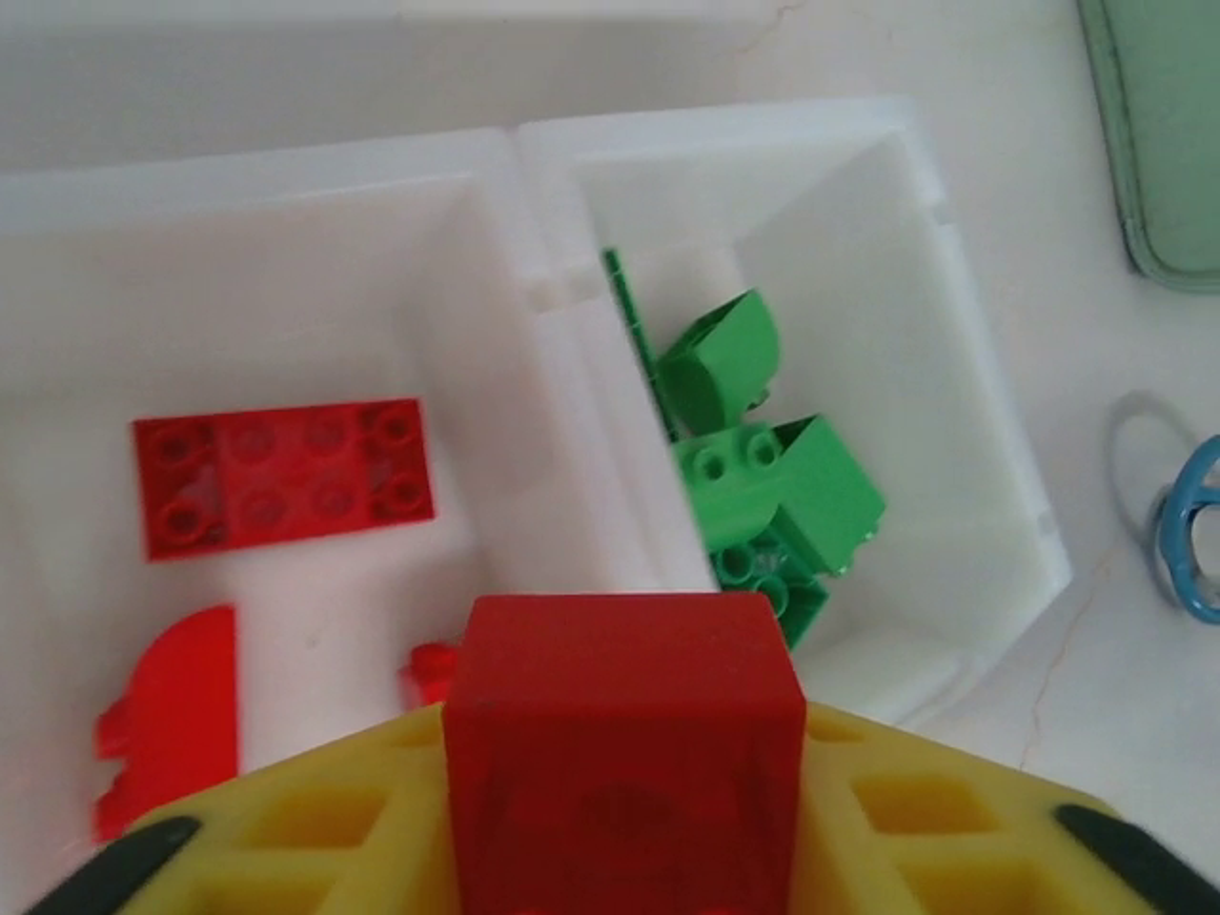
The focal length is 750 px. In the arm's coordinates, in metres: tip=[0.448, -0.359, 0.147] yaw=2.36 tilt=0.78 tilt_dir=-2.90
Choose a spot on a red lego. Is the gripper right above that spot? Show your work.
Red lego: pixel (624, 746)
Where the gripper would land: (623, 735)
Gap right in the image ≈ -0.013 m
Gap up in the image ≈ 0.003 m
Image right, in the arm's axes = (cos(yaw), sin(yaw)) = (cos(2.36), sin(2.36)) = (-0.710, 0.704)
Image up, in the arm's axes = (-sin(yaw), cos(yaw)) = (-0.704, -0.710)
Move = gap right · image right + gap up · image up = -0.013 · (-0.710, 0.704) + 0.003 · (-0.704, -0.710) = (0.007, -0.011) m
Goal = tip + move = (0.448, -0.359) + (0.007, -0.011) = (0.455, -0.370) m
Length of the move = √(0.007² + (-0.011)²) = 0.013 m
Lined up (within 0.02 m)? 0.013 < 0.02, so yes
